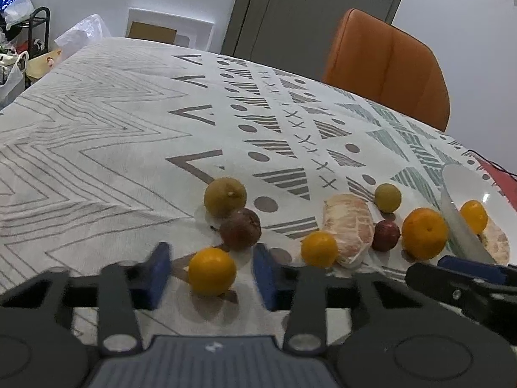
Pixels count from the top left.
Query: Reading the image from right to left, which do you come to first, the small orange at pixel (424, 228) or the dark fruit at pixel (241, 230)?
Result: The small orange.
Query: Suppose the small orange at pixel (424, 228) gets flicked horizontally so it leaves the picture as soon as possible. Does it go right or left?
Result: Right.
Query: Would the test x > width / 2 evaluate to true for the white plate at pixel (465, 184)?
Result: Yes.
